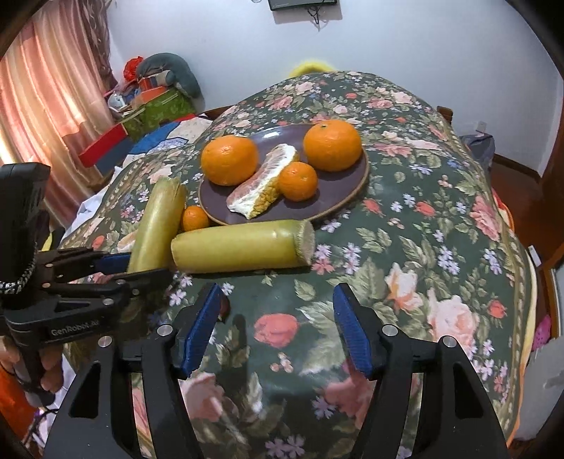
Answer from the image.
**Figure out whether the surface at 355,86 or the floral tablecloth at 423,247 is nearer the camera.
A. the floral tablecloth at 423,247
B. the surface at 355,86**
A

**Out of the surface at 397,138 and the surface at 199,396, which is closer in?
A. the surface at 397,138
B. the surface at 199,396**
B

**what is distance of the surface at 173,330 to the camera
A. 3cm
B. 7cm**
B

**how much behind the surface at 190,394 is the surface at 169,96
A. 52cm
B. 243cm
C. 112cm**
C

